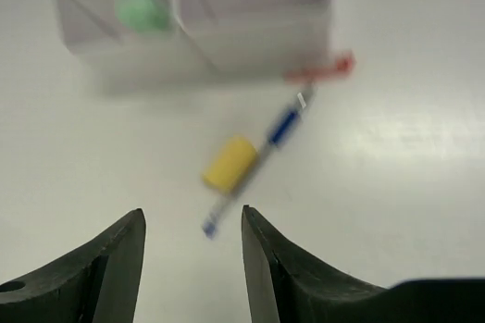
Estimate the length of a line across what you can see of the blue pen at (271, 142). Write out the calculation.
Actual span ~ 13.7 cm
Endpoints: (205, 232), (313, 87)
Span in pixels = sqrt((313 - 205)**2 + (232 - 87)**2) = 181 px
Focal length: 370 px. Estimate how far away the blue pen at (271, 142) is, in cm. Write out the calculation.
Depth = focal length * actual span / span in pixels = 370 * 13.7 / 181 = 28.0 cm
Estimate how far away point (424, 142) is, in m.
0.240
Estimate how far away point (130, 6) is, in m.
0.200
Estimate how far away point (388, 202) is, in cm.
24.3
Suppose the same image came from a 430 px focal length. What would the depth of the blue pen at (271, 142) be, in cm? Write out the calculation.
Depth = focal length * actual span / span in pixels = 430 * 13.7 / 181 = 32.5 cm
